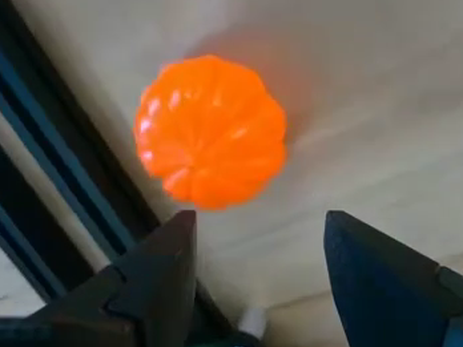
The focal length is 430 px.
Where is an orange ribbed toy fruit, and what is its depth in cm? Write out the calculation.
Location: (209, 121)
Endpoints: (157, 78), (264, 184)
Size in pixels = √((264 - 157)² + (184 - 78)²) = 151 px
Actual size ≈ 4.6 cm
Depth = focal length · actual size / size in pixels = 430 · 4.6 / 151 = 13.1 cm
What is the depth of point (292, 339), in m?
0.195
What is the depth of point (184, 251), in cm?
8.4
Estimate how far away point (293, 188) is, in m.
0.164
